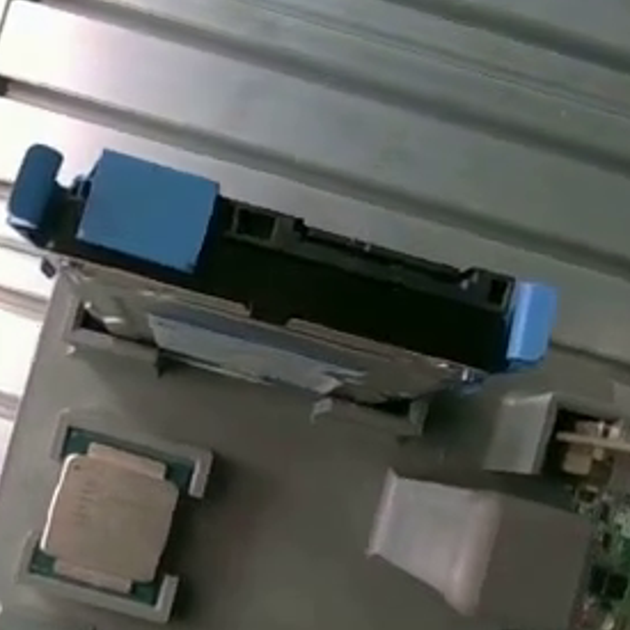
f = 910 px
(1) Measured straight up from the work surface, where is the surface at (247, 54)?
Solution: Relative to the work surface, the height of the surface at (247, 54) is 0.0 centimetres.
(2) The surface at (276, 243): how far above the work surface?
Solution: Measured up from the work surface, the surface at (276, 243) is at 15.6 centimetres.
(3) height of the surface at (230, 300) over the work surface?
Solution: The surface at (230, 300) is 15.6 centimetres above the work surface.
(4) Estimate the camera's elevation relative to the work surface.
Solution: The lens's height over the work surface is 35.0 centimetres.
